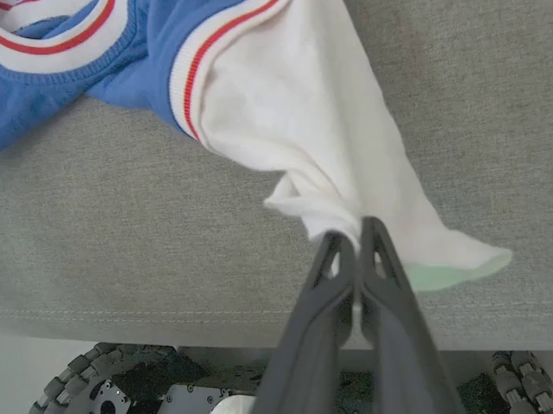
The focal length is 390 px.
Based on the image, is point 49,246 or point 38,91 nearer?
point 38,91

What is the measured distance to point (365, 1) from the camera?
0.556 ft

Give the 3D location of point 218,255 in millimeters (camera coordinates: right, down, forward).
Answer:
(-30, 25, 221)

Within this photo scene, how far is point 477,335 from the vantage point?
171mm

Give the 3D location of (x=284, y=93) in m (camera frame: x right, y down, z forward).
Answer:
(0.002, -0.035, 0.120)

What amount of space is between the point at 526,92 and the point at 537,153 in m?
0.025

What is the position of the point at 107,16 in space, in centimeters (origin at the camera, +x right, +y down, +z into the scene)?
(-8.6, -9.8, 21.2)

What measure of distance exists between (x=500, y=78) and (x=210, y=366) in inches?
18.21

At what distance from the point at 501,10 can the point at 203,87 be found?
12.3 centimetres

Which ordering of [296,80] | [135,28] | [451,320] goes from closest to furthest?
[296,80]
[451,320]
[135,28]

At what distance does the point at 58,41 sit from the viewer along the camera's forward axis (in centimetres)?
22.7

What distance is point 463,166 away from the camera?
0.510ft

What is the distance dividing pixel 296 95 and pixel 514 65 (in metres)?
0.096

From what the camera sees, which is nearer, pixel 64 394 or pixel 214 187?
pixel 214 187

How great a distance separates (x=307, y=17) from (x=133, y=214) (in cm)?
16.2

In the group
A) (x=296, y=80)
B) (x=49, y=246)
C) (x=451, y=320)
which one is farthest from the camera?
(x=49, y=246)

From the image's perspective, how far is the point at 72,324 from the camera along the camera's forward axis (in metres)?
0.289

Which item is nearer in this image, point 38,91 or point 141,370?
point 38,91

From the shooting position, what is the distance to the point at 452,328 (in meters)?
0.175

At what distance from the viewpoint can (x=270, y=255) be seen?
0.206 m

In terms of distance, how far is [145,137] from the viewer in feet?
0.759

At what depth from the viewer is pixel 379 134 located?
123mm

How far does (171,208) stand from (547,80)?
194 mm
